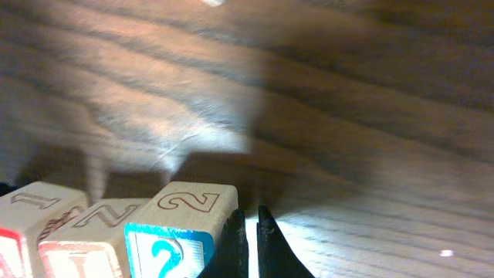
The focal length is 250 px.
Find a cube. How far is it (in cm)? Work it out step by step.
Pixel: (174, 228)
Edges: (125, 230), (221, 230)
Size in the image = 221 - 125 = 96 px
True size ≈ 3.0 cm
Distance = focal length × true size / size in the image = 250 × 3.0 / 96 = 7.8 cm
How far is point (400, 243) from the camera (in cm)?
9.2
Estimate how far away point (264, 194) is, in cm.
9.7
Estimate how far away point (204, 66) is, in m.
0.09
